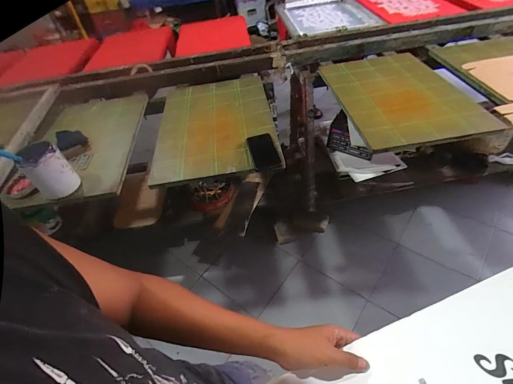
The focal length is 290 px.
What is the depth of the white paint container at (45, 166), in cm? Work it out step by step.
Opposite edges: (28, 145), (69, 196)
True size ~ 18.0 cm
Size in pixels = sqrt((69 - 28)**2 + (196 - 145)**2) = 65 px
Depth = focal length * true size / size in pixels = 290 * 18.0 / 65 = 80.3 cm
